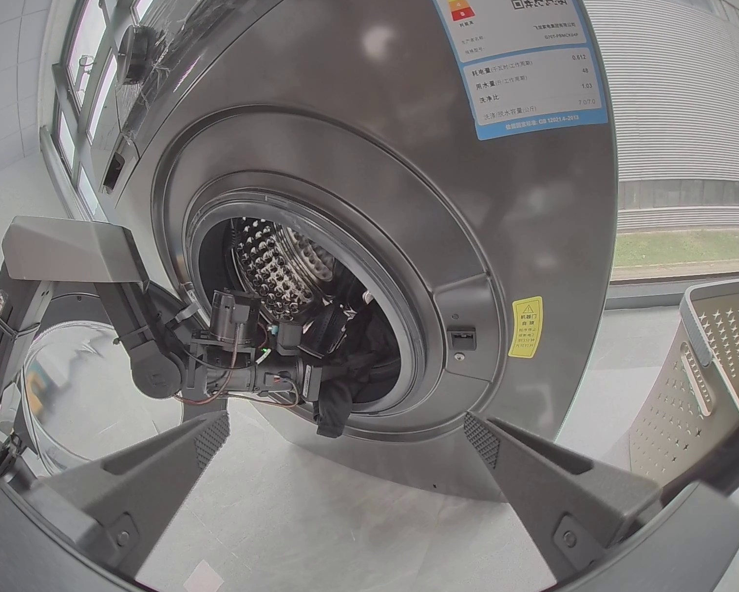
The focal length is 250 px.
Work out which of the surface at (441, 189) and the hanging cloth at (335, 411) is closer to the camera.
surface at (441, 189)

